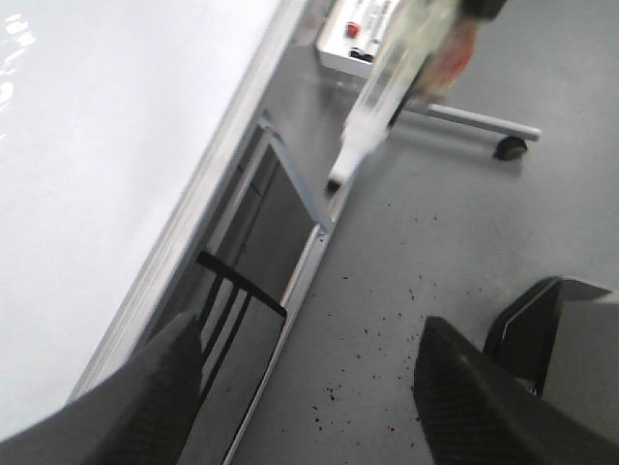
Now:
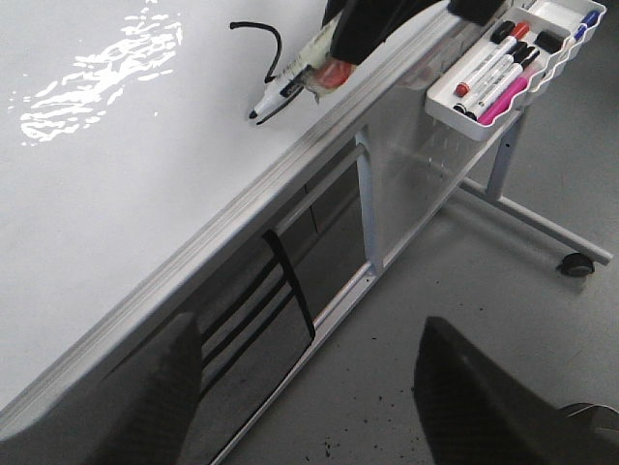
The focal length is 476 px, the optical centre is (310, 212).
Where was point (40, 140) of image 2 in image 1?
out of view
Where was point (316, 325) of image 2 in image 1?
[285, 302]
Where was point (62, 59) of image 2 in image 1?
out of view
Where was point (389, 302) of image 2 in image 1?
[349, 239]
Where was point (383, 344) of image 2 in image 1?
[355, 280]
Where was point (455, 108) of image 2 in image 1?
[350, 54]
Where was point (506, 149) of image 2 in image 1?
hidden
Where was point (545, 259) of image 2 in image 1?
[481, 150]
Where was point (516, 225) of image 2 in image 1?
[447, 126]
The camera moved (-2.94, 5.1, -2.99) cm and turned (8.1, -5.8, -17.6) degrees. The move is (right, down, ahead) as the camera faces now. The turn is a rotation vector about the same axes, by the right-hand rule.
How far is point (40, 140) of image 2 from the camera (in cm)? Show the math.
Same point in image 1: out of view, so can't triangulate
Depth ≈ 26.4 cm
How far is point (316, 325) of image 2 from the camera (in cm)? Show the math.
Same point in image 1: (285, 302)
Lens distortion: small
Corrected for the turn = (285, 302) rotated by (-8.1, 5.8, 17.6) degrees = (295, 368)
Parallax in y = 368 - 325 = 43 px
Pixels from centre = 368 - 212 = 156 px
Depth = (focal length · move down - pixels from centre · move ahead) / parallax = (476 · 5.1 - 156 · (-2.99)) / 43 = (2427.6 - (-466.44)) / 43 = 2894.04 / 43 = 67.3 cm
